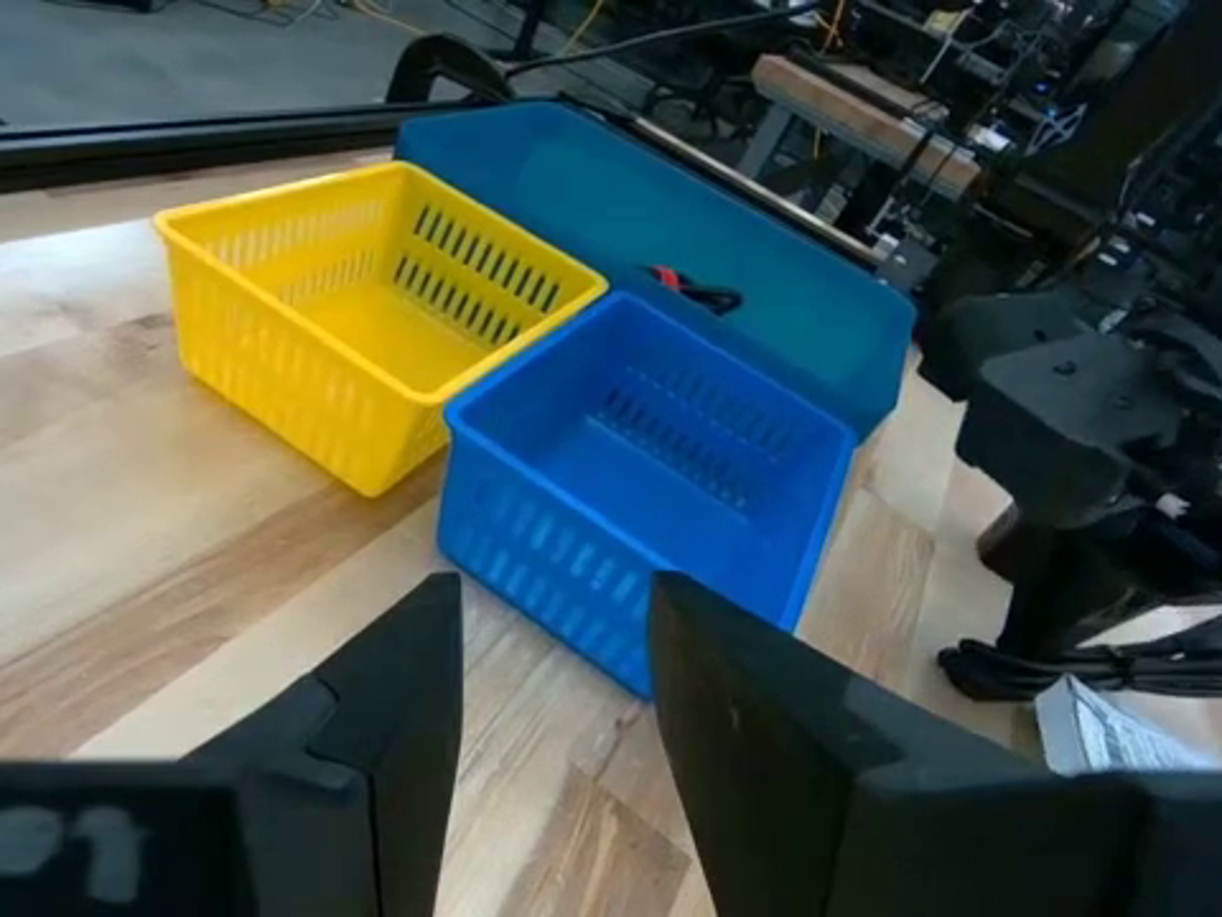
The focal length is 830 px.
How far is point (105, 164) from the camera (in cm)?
37.8
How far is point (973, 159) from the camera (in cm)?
177.2
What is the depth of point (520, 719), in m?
0.236
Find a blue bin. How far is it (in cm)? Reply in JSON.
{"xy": [645, 462], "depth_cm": 35.7}
